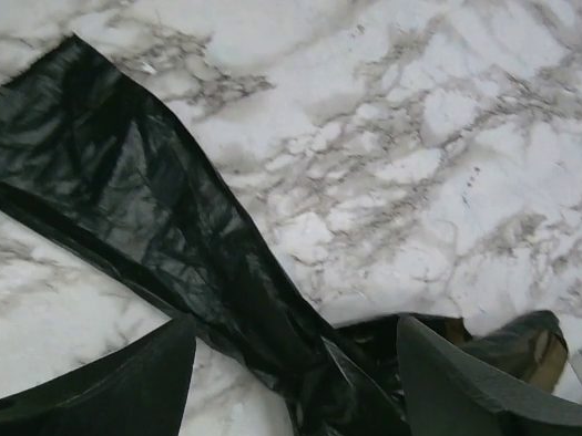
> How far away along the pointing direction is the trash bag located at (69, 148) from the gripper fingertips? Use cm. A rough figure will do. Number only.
15
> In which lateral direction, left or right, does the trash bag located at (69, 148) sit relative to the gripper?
left
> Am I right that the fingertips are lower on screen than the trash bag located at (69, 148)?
yes
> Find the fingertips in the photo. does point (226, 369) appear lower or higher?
lower
